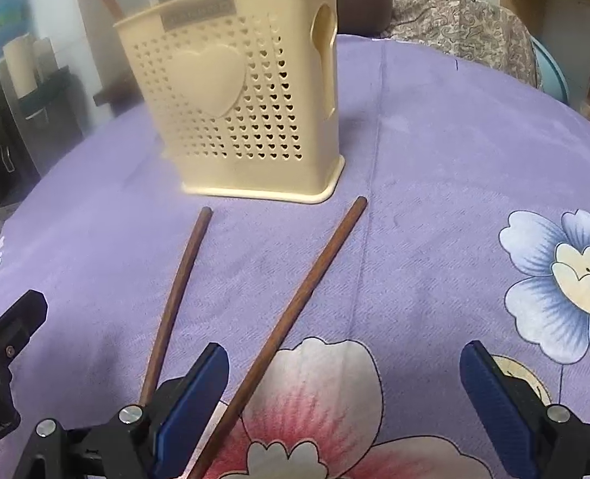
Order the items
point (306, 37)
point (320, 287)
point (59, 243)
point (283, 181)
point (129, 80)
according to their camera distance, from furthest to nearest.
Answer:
1. point (129, 80)
2. point (59, 243)
3. point (283, 181)
4. point (320, 287)
5. point (306, 37)

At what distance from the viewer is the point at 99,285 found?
0.217 meters

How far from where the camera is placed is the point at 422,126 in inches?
11.30

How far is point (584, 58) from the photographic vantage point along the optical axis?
624 mm

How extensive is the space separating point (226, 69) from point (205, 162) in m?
0.084

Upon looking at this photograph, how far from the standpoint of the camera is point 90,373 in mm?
167

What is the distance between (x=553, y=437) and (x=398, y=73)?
438mm

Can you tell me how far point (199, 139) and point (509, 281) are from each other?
0.225m

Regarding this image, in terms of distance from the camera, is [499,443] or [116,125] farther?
[116,125]

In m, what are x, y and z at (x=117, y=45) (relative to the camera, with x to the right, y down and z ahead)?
(-0.600, -0.623, 0.835)

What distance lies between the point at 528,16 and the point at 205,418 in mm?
1421

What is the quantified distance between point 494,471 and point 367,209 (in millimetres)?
176

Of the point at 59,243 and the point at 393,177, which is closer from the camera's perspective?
the point at 393,177

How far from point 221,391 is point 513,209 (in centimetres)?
21.3

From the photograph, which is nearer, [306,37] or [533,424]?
[533,424]

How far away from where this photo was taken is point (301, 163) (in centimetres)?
21.5

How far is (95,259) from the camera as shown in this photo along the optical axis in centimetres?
23.6

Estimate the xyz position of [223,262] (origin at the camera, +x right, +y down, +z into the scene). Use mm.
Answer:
(-46, 14, 210)

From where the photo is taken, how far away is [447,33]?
1.883ft

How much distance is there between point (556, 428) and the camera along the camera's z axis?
5.2 cm

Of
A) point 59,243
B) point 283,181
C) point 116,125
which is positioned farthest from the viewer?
point 116,125

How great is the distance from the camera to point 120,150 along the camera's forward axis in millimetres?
369

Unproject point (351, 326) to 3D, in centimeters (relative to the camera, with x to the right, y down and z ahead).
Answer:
(2.8, 4.4, 16.4)
